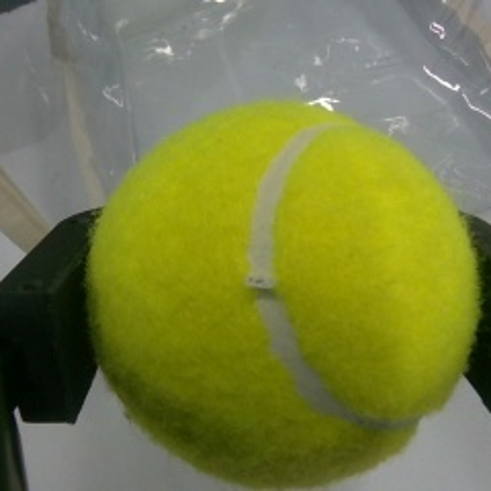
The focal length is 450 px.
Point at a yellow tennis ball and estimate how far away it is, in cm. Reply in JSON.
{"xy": [283, 293], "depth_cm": 6.2}
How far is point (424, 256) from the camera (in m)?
0.066
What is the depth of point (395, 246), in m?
0.064
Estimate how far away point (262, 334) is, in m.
0.061
